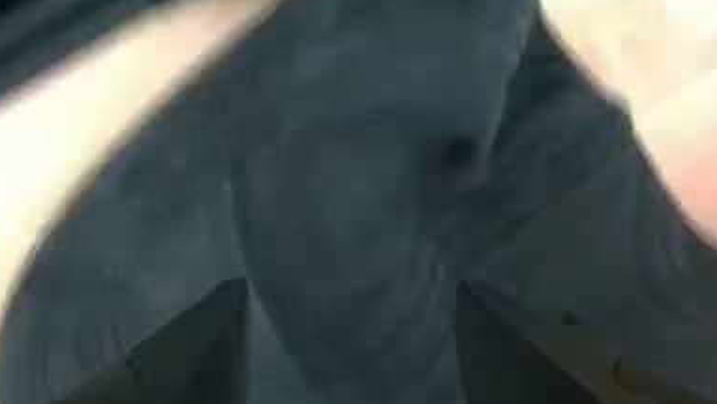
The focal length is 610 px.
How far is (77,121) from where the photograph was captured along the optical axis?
181mm

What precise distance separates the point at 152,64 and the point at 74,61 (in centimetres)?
2.4

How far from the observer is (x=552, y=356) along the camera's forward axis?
77 mm

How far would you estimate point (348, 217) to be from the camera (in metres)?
0.190

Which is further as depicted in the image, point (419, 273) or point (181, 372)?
point (419, 273)

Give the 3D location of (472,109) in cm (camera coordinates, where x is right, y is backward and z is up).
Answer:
(3.5, -19.5, 2.9)

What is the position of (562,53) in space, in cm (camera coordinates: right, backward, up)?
(6.6, -20.6, 4.9)

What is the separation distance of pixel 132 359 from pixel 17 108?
142mm

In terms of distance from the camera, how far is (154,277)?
0.182 meters

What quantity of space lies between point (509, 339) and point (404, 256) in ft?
0.353

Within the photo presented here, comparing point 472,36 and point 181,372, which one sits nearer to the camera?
point 181,372

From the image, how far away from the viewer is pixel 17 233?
0.178m

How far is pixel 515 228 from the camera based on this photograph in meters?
0.201

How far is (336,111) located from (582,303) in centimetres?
10.0

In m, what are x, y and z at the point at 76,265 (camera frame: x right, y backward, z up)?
(-0.086, -0.178, -0.020)

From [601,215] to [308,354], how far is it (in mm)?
104

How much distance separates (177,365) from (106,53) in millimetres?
143

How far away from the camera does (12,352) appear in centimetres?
17.4

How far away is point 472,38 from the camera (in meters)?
0.195

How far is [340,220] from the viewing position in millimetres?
190
